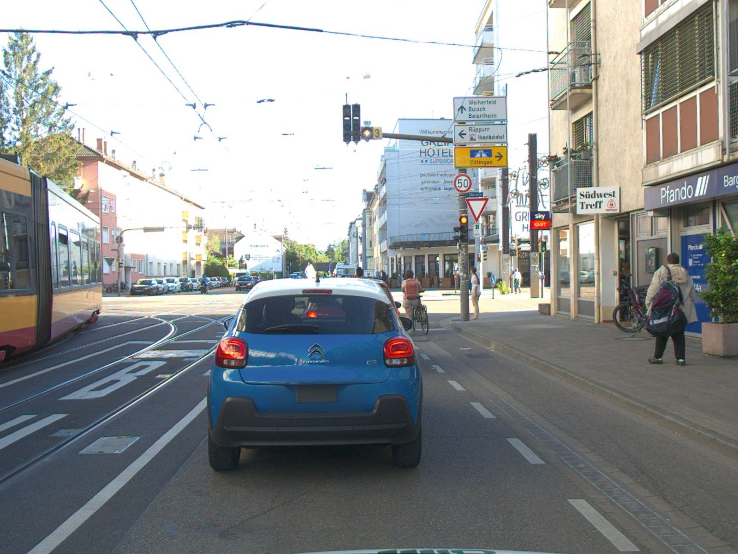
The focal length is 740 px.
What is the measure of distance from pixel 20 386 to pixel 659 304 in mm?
9173

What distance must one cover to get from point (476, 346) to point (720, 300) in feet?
18.7

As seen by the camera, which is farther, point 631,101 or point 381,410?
point 631,101

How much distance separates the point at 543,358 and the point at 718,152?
423cm

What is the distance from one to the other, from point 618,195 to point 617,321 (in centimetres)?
300

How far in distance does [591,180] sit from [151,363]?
38.8 ft

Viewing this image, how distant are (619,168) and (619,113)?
4.01 ft

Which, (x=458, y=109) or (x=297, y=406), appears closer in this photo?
(x=297, y=406)

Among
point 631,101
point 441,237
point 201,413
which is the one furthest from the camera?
point 441,237

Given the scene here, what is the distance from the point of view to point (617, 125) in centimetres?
1750

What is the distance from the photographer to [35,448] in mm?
6827

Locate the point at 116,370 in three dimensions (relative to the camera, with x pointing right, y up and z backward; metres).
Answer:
(-4.12, -1.45, -12.33)

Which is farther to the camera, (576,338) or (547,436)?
(576,338)

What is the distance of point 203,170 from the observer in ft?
224

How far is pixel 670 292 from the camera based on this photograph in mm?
10578

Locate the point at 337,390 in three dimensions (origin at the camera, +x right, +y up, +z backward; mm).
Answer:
(-232, -801, -5527)

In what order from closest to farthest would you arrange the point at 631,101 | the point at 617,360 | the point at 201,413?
the point at 201,413 → the point at 617,360 → the point at 631,101

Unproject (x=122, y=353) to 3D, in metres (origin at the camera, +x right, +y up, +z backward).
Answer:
(-4.88, -1.45, -14.93)

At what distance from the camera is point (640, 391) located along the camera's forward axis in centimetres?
878

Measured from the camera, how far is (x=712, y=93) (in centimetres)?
1197

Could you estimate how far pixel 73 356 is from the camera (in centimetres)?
1454

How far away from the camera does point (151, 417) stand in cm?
805

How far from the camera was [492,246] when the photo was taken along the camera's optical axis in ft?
220
